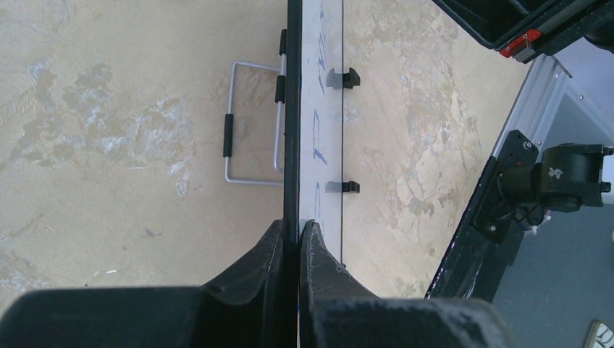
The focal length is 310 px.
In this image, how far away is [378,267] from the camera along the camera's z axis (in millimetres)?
441

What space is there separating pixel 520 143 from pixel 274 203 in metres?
0.455

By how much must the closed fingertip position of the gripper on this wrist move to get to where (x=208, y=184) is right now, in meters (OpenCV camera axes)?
(-0.116, -0.015, 0.222)

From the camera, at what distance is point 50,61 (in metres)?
0.326

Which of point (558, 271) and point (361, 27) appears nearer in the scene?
point (361, 27)

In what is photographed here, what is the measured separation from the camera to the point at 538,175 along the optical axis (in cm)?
45.2

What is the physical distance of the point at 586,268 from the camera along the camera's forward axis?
58.2cm

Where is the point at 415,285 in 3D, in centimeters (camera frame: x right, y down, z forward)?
(15.4, 16.1, 46.0)

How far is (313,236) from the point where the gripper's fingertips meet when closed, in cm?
3.2

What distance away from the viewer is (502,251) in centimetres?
51.5

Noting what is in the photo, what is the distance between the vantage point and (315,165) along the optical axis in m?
0.151

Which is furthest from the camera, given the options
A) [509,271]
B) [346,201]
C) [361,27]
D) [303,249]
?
[509,271]

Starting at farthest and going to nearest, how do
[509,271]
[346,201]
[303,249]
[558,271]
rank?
[558,271], [509,271], [346,201], [303,249]

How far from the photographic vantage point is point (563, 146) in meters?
0.415

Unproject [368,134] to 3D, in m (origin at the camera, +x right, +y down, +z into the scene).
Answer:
(0.083, -0.061, 0.453)

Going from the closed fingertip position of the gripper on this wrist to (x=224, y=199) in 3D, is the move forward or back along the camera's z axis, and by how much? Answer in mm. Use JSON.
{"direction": "forward", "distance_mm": 227}

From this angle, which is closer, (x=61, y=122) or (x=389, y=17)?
(x=61, y=122)

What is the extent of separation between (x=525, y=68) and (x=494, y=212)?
11.48 inches

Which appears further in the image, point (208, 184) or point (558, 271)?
point (558, 271)

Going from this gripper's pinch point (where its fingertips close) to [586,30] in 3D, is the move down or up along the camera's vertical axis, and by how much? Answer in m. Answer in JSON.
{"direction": "up", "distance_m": 0.095}

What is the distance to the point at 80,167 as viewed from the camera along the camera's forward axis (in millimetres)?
327

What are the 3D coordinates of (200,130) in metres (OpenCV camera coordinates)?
(-0.133, -0.056, 0.372)

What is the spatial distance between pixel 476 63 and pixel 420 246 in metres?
0.337

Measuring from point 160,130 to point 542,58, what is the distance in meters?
0.693

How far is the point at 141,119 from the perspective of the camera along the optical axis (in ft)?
1.151

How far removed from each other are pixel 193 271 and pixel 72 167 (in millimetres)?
169

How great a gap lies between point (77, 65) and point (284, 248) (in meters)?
0.362
